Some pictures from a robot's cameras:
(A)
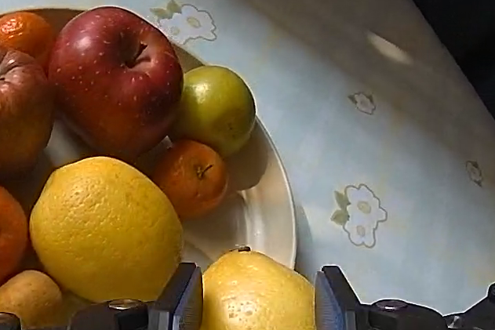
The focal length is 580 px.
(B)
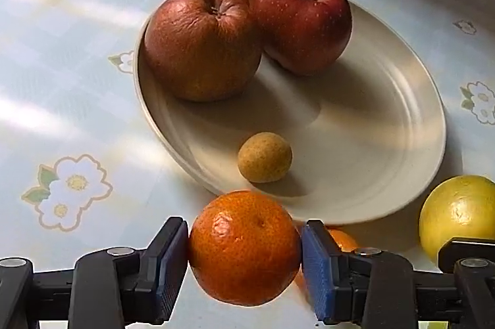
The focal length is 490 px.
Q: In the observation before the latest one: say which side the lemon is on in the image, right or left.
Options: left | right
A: left
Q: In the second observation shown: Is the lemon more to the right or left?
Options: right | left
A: right
